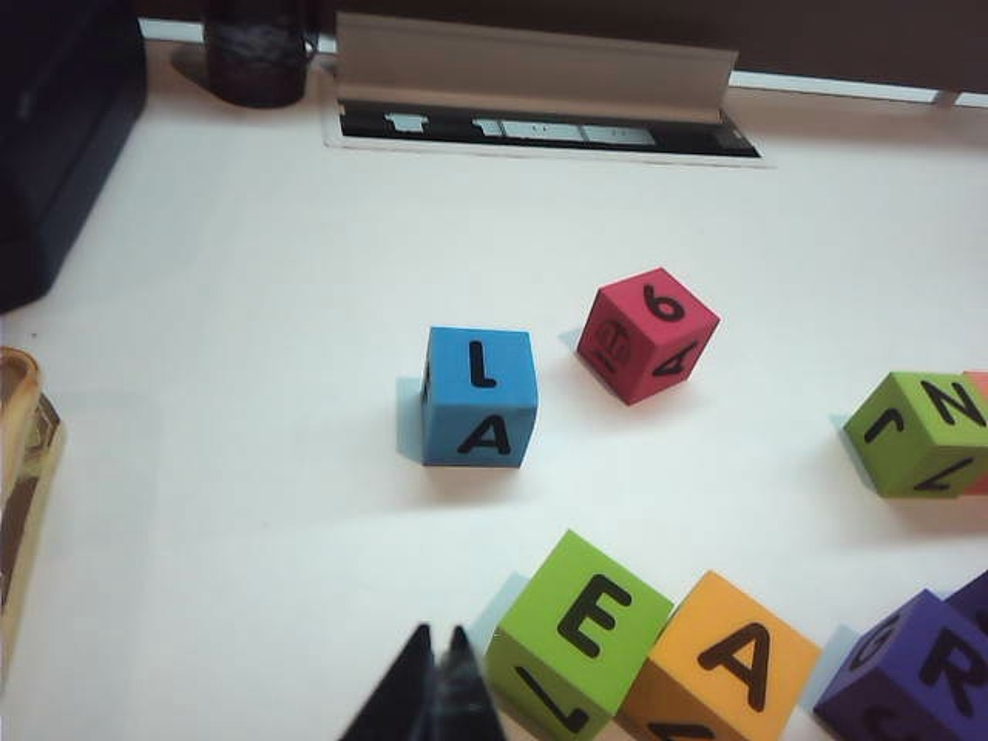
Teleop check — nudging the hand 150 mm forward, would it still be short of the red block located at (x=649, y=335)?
Yes

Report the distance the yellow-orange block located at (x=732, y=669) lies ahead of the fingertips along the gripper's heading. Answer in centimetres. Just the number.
10.6

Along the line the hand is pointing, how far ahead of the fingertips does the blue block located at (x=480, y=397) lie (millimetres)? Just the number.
211

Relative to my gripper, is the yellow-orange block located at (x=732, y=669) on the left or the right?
right

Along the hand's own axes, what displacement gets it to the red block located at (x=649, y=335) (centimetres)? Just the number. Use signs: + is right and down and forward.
(+8.2, +8.4, +27.1)

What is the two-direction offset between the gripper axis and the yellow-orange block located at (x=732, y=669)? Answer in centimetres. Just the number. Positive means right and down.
(+8.9, +13.7)

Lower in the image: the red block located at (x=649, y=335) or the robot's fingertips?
The robot's fingertips

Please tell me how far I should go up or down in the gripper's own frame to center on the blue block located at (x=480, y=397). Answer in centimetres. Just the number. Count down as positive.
+8.7

